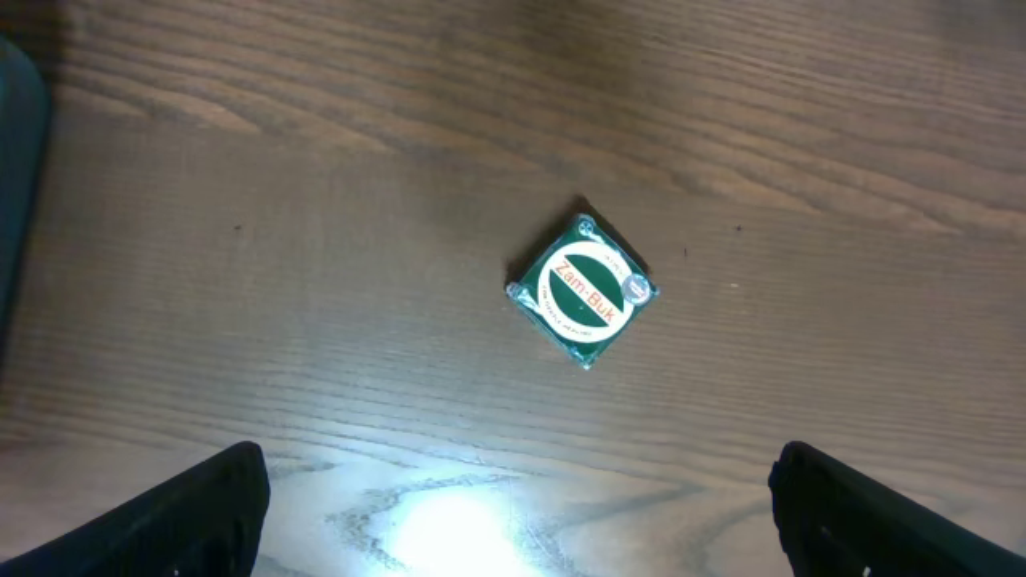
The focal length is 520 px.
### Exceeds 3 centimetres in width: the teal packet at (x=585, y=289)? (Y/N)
Y

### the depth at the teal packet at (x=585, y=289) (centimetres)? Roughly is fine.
It's about 29 centimetres away.

